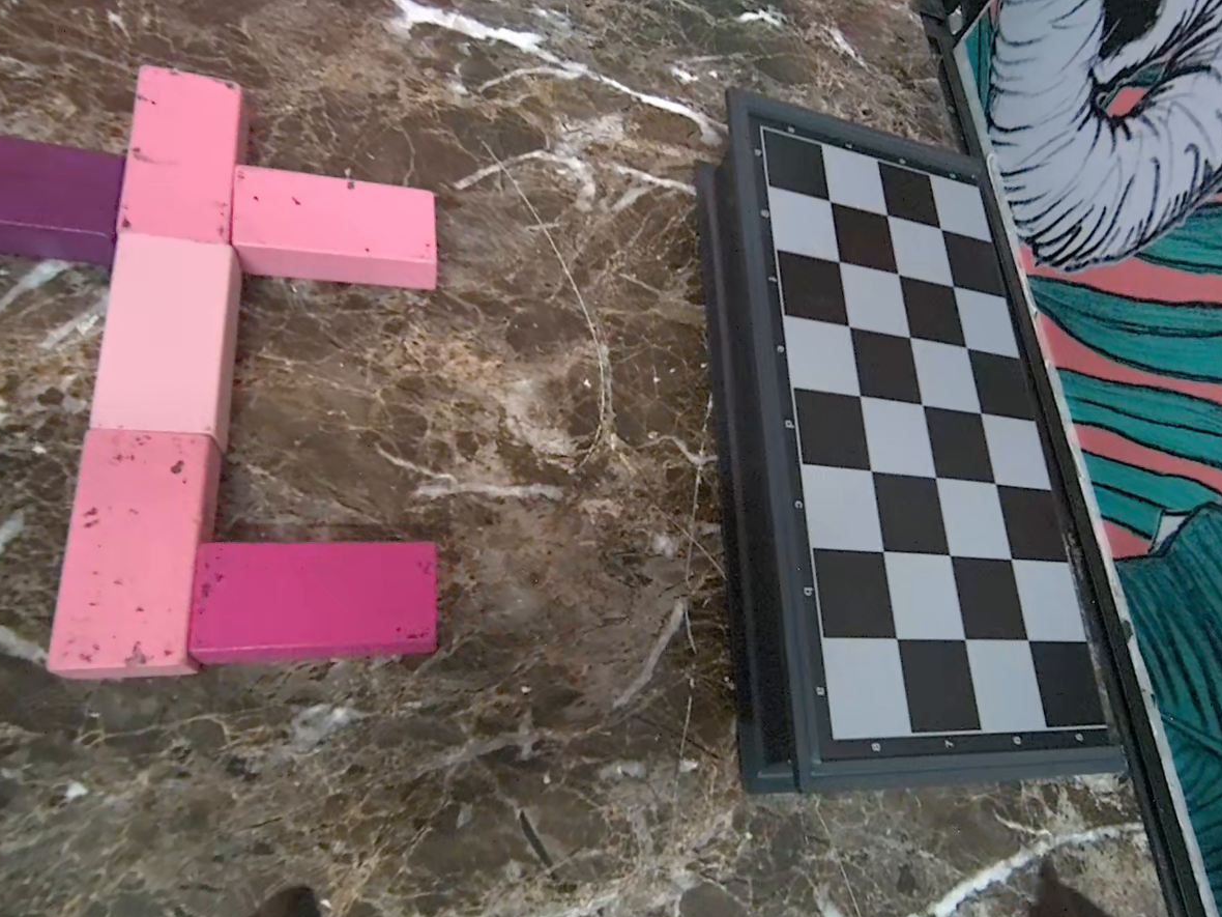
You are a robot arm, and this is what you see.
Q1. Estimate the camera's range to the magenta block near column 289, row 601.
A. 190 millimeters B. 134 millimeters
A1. A

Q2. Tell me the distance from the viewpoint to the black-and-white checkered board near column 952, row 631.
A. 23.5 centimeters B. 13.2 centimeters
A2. A

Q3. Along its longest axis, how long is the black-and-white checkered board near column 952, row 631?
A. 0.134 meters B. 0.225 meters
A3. B

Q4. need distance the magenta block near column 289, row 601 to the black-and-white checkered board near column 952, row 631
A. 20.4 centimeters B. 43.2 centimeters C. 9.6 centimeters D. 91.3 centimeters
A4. A

